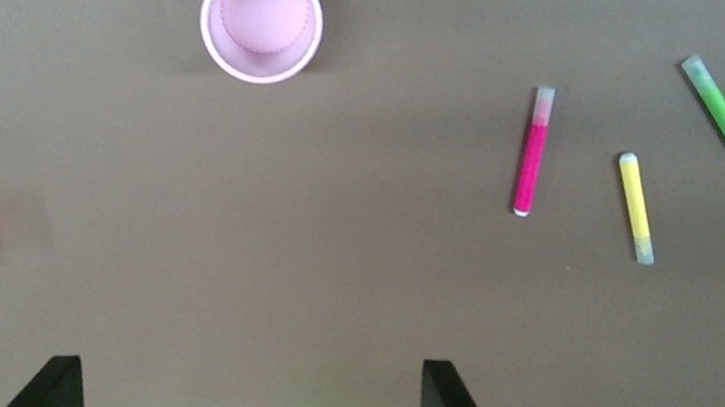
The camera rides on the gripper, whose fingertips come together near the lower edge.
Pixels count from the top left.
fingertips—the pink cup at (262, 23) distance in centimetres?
About 40.4cm straight-line.
